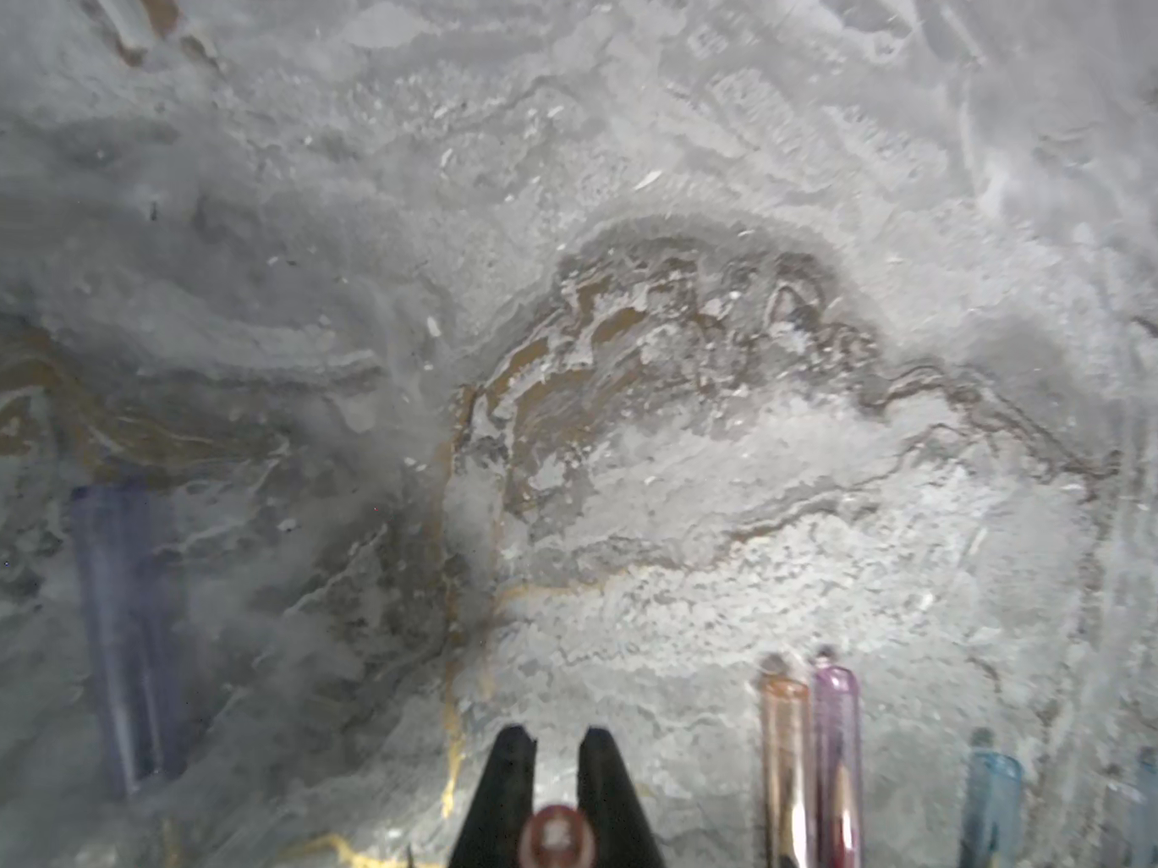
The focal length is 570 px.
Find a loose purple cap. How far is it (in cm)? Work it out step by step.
Pixel: (123, 634)
Endpoints: (106, 484), (152, 779)
Size in pixels = sqrt((152 - 106)^2 + (779 - 484)^2) = 299 px
Physical size ≈ 4.7 cm
Depth = focal length * physical size / size in pixels = 570 * 4.7 / 299 = 9.0 cm
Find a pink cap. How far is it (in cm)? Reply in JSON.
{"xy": [559, 842], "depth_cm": 7.0}
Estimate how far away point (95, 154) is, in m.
0.09
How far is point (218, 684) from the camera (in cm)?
9.8
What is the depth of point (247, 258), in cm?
10.1
